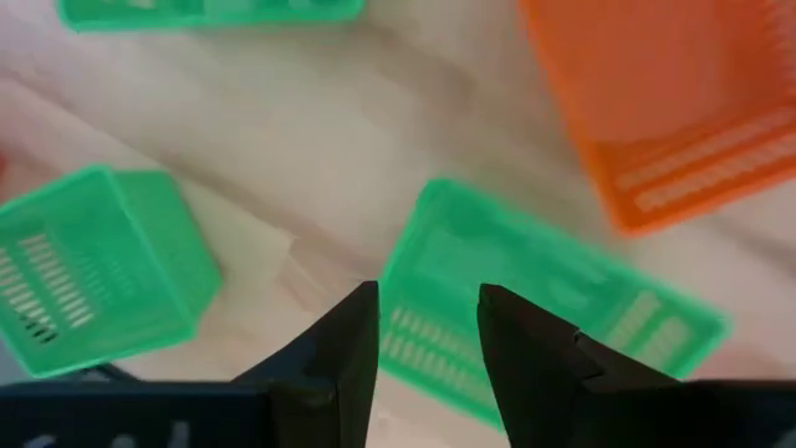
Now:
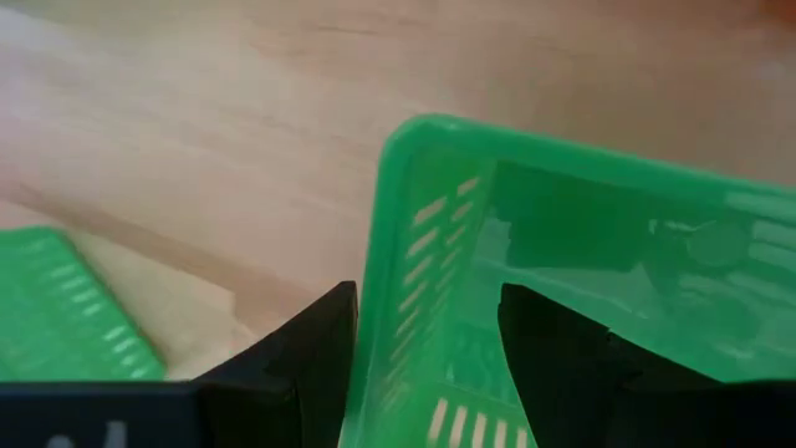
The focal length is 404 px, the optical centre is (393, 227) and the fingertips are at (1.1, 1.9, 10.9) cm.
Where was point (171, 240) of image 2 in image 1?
[257, 197]
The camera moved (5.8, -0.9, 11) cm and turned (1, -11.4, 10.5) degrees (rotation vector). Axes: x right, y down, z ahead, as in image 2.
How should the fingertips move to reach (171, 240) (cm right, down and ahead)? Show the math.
Match in image 1: (257, 197)
Lens distortion: small
With the camera's turn undone = (257, 197) rotated by (-1, 11.4, -10.5) degrees = (339, 222)
Shift in x = 339 - 171 = 168 px
Pixels from centre = 339 - 393 = -54 px
Depth = (focal length × move right - pixels from centre × move ahead) / shift = (404 × 5.8 - (-54) × 11) / 168 = (2343.2 - (-594)) / 168 = 2937.2 / 168 = 17.5 cm
Right of the camera = (x - centre x) × depth / focal length = (171 - 393) × 17.5 / 404 = -9.6 cm
Down from the camera = (y - centre y) × depth / focal length = (240 - 227) × 17.5 / 404 = 0.6 cm
Offset = (right, down, depth) - fingertips = (-9.6, 0.6, 17.5) - (1.1, 1.9, 10.9) = (-10.7, -1.3, 6.6) cm
Would closing now pinch that exact spot? no
